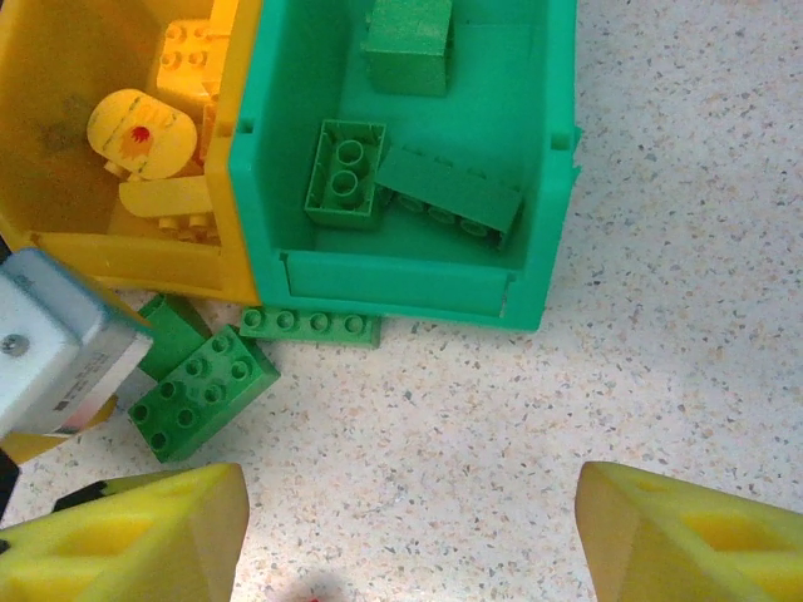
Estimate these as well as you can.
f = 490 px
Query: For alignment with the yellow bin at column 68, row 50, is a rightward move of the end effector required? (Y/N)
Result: N
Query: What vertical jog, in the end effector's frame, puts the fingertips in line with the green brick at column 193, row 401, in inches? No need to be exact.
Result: down by 3
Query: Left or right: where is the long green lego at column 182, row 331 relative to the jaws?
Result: left
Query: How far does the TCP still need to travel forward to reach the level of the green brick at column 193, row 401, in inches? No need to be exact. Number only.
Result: 4
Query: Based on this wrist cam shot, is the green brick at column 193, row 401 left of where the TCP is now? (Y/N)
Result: Y
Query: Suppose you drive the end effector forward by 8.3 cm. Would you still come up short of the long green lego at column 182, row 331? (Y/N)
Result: Y
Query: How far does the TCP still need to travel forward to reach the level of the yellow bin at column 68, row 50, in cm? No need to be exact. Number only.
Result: 20
